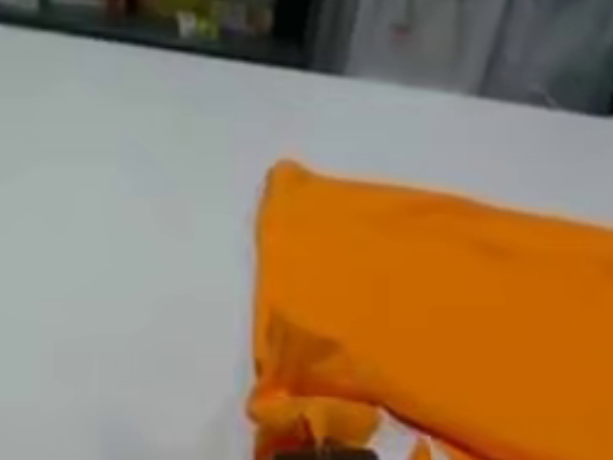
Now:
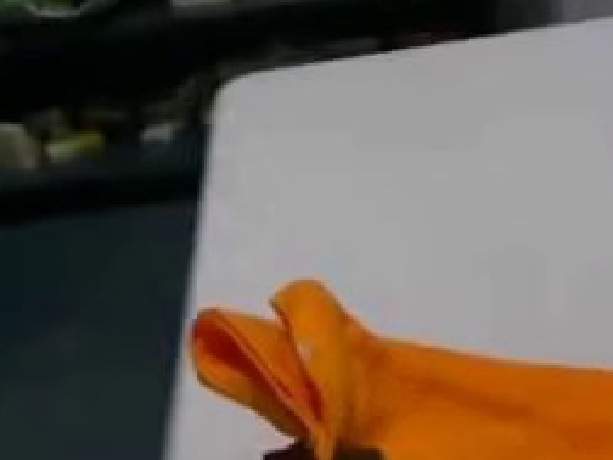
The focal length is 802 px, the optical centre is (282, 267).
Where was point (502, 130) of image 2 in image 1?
[113, 113]
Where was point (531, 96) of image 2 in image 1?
[158, 98]
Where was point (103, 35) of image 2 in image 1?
out of view
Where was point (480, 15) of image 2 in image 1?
hidden
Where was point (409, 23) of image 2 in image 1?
hidden
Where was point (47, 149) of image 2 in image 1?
out of view
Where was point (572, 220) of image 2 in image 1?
[117, 185]
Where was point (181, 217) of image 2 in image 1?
out of view
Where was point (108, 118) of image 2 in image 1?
out of view
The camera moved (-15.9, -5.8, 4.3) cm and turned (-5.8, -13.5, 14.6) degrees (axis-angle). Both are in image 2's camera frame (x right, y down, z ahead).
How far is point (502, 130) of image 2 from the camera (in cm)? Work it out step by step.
Same point in image 1: (113, 113)
Lens distortion: small
Without the rotation = (113, 113) rotated by (5.8, 13.5, -14.6) degrees = (258, 57)
Disparity in x = 258 - 502 = -244 px
Pixels from centre = 258 - 282 = -24 px
Depth = (focal length * move right - pixels from centre * move ahead) / disparity = (802 * (-15.9) - (-24) * 4.3) / (-244) = (-12751.8 - (-103.2)) / (-244) = -12648.6 / (-244) = 51.8 cm
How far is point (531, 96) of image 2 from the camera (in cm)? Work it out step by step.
Same point in image 1: (158, 98)
Lens distortion: small
Without the rotation = (158, 98) rotated by (5.8, 13.5, -14.6) degrees = (296, 28)
Disparity in x = 296 - 531 = -235 px
Pixels from centre = 296 - 282 = 14 px
Depth = (focal length * move right - pixels from centre * move ahead) / disparity = (802 * (-15.9) - 14 * 4.3) / (-235) = (-12751.8 - 60.2) / (-235) = -12812 / (-235) = 54.5 cm
